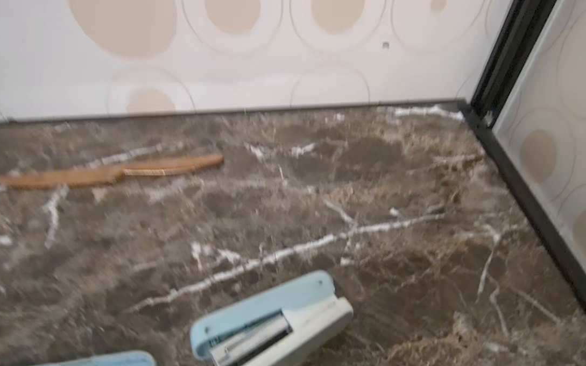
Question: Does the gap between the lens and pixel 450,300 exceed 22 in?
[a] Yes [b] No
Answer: [b]

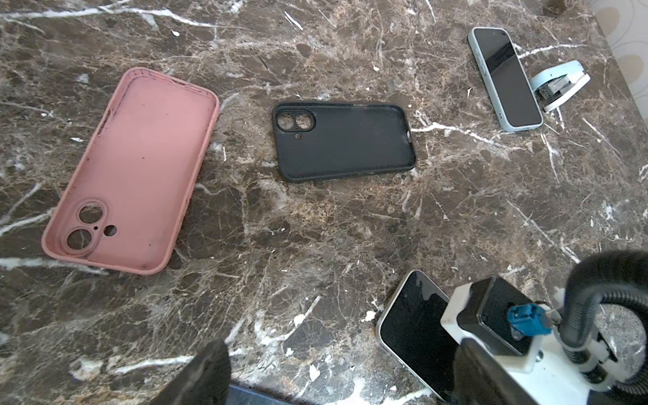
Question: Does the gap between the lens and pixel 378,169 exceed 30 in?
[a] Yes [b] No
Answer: [b]

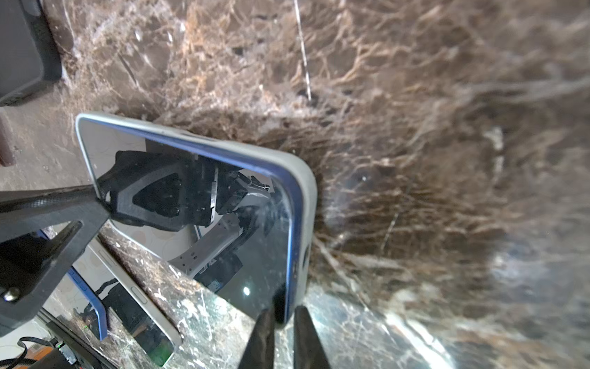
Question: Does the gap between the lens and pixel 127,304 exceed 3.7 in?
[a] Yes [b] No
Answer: [a]

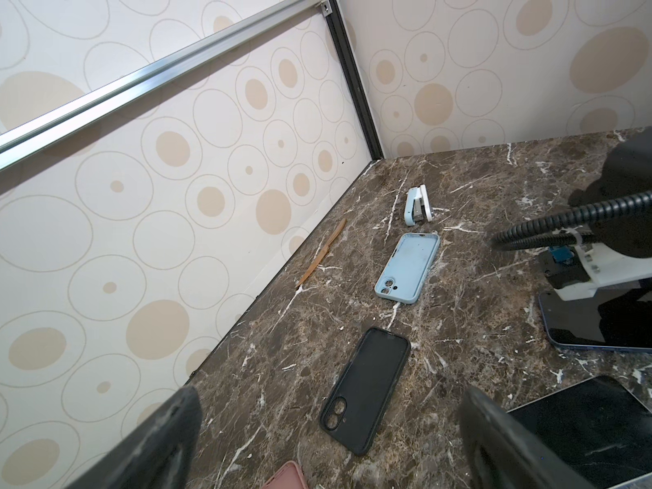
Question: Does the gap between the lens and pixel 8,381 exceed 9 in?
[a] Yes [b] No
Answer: [a]

